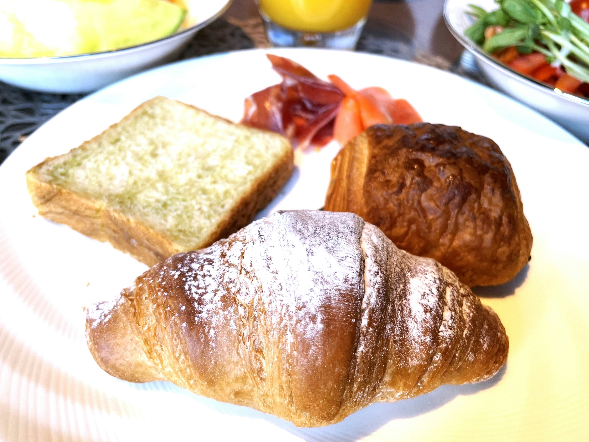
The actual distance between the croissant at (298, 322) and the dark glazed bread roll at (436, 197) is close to 6.9 cm.
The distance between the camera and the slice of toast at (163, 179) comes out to 22.4 cm.
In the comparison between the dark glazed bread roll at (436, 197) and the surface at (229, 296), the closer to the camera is the surface at (229, 296).
